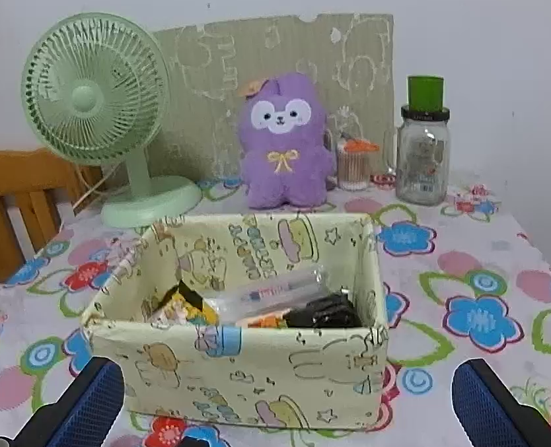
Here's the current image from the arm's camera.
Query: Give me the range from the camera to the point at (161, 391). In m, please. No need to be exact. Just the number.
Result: 0.25
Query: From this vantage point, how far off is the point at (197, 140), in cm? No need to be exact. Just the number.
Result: 72
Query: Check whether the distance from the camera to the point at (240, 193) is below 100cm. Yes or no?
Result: Yes
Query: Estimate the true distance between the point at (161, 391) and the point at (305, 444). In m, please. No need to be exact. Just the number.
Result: 0.11
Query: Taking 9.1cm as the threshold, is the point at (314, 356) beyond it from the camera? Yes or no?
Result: Yes
